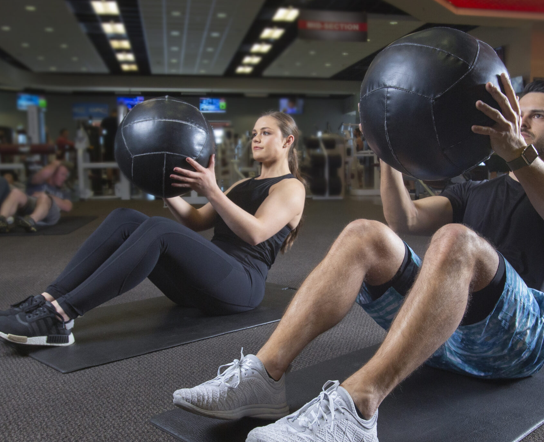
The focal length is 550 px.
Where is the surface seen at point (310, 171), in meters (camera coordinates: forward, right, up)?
(8.90, 0.63, 0.79)

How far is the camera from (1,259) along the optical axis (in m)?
3.96

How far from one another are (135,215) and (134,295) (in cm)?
110

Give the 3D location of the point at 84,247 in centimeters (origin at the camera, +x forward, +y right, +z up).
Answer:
(184, -61, -9)

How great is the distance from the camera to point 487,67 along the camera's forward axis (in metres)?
1.08

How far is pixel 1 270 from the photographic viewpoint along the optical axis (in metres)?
3.53

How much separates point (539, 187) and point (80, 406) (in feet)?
4.07

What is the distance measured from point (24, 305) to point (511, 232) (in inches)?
60.8

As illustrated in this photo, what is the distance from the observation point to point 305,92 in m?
2.69

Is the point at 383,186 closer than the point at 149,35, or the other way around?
the point at 383,186

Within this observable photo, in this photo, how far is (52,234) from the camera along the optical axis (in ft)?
16.9

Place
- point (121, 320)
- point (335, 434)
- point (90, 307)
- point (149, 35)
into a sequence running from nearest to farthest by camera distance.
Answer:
point (335, 434), point (90, 307), point (121, 320), point (149, 35)

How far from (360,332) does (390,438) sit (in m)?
0.91

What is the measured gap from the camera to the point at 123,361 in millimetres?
1763

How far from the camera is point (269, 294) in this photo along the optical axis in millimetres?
2638

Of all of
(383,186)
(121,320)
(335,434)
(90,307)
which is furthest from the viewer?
(121,320)

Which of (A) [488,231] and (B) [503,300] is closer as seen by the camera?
(B) [503,300]

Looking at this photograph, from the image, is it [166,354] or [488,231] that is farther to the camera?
[166,354]

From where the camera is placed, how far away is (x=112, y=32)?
12269 mm

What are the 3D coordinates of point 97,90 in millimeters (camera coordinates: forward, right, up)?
(19392, -5979, 4486)

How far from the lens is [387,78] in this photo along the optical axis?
1119mm

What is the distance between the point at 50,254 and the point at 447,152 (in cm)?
362

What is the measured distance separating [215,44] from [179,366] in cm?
1220
